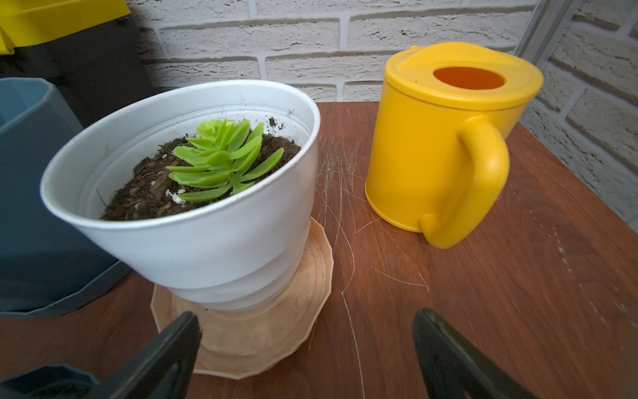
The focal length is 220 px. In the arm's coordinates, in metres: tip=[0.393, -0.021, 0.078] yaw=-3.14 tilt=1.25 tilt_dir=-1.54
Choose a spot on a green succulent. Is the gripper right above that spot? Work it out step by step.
Green succulent: at (222, 155)
Spot straight below the gripper: (318, 362)
Gap right in the image ≈ -0.041 m
Gap up in the image ≈ 0.063 m
Image right, in the arm's axes = (cos(yaw), sin(yaw)) = (cos(-3.14), sin(-3.14)) = (-1.000, -0.002)
Image up, in the arm's axes = (-sin(yaw), cos(yaw)) = (0.002, -1.000)
Move = gap right · image right + gap up · image up = -0.041 · (-1.000, -0.002) + 0.063 · (0.002, -1.000) = (0.041, -0.063) m
New position = tip + move = (0.393, -0.021) + (0.041, -0.063) = (0.434, -0.084) m
Distance to move = √(0.041² + (-0.063)²) = 0.075 m
Lined up (within 0.02 m)? 0.075 ≥ 0.02, so no
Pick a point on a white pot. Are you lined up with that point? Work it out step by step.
White pot: at (222, 252)
Spot straight below the gripper: (318, 362)
Gap right in the image ≈ -0.031 m
Gap up in the image ≈ 0.016 m
Image right, in the arm's axes = (cos(yaw), sin(yaw)) = (cos(-3.14), sin(-3.14)) = (-1.000, -0.002)
Image up, in the arm's axes = (-sin(yaw), cos(yaw)) = (0.002, -1.000)
Move = gap right · image right + gap up · image up = -0.031 · (-1.000, -0.002) + 0.016 · (0.002, -1.000) = (0.031, -0.016) m
New position = tip + move = (0.393, -0.021) + (0.031, -0.016) = (0.424, -0.037) m
Distance to move = √(0.031² + (-0.016)²) = 0.035 m
Lined up (within 0.02 m)? 0.035 ≥ 0.02, so no
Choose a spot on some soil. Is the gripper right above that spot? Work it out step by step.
Soil: at (140, 201)
Spot straight below the gripper: (318, 362)
Gap right in the image ≈ -0.086 m
Gap up in the image ≈ 0.049 m
Image right, in the arm's axes = (cos(yaw), sin(yaw)) = (cos(-3.14), sin(-3.14)) = (-1.000, -0.002)
Image up, in the arm's axes = (-sin(yaw), cos(yaw)) = (0.002, -1.000)
Move = gap right · image right + gap up · image up = -0.086 · (-1.000, -0.002) + 0.049 · (0.002, -1.000) = (0.086, -0.049) m
New position = tip + move = (0.393, -0.021) + (0.086, -0.049) = (0.479, -0.070) m
Distance to move = √(0.086² + (-0.049)²) = 0.099 m
Lined up (within 0.02 m)? 0.099 ≥ 0.02, so no
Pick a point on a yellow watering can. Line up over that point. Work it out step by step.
Yellow watering can: at (459, 90)
Spot straight below the gripper: (318, 362)
Gap right in the image ≈ 0.093 m
Gap up in the image ≈ 0.104 m
Image right, in the arm's axes = (cos(yaw), sin(yaw)) = (cos(-3.14), sin(-3.14)) = (-1.000, -0.002)
Image up, in the arm's axes = (-sin(yaw), cos(yaw)) = (0.002, -1.000)
Move = gap right · image right + gap up · image up = 0.093 · (-1.000, -0.002) + 0.104 · (0.002, -1.000) = (-0.093, -0.104) m
New position = tip + move = (0.393, -0.021) + (-0.093, -0.104) = (0.300, -0.125) m
Distance to move = √((-0.093)² + (-0.104)²) = 0.140 m
Lined up to begin with (within 0.02 m)? 0.140 ≥ 0.02, so no
